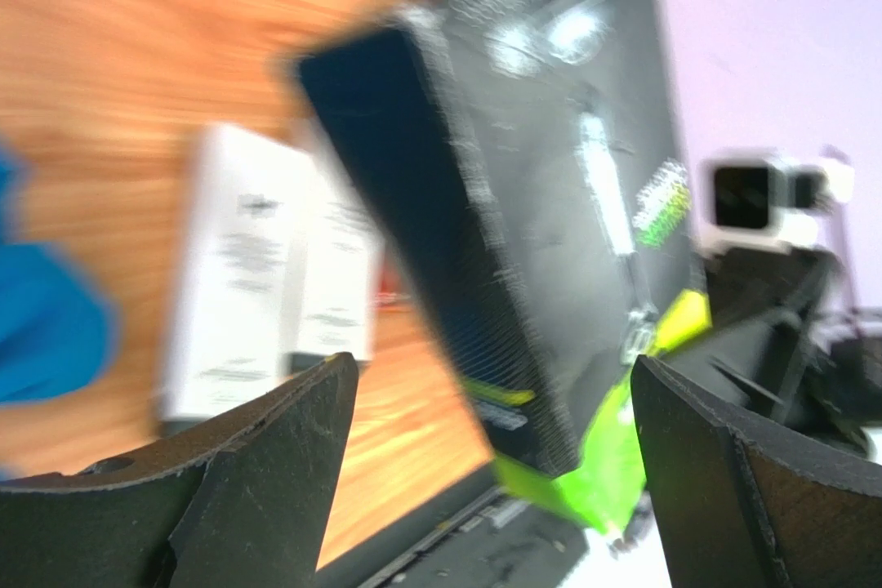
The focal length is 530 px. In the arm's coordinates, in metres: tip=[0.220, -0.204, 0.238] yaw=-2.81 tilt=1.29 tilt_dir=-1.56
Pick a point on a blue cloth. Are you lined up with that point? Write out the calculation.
Blue cloth: pixel (41, 319)
Going straight down, the gripper lands at: (493, 366)
Offset right in the image: about -0.076 m
Offset up in the image: about 0.028 m
Image right, in the arm's axes = (cos(yaw), sin(yaw)) = (cos(-2.81), sin(-2.81)) = (-0.946, -0.326)
Image up, in the arm's axes = (-sin(yaw), cos(yaw)) = (0.326, -0.946)
Move = offset right * image right + offset up * image up = -0.076 * (-0.946, -0.326) + 0.028 * (0.326, -0.946) = (0.081, -0.002) m
Goal = tip + move = (0.220, -0.204) + (0.081, -0.002) = (0.301, -0.206) m
Distance to move = sqrt(0.081^2 + (-0.002)^2) = 0.081 m
Lined up (within 0.02 m)? 0.081 >= 0.02, so no
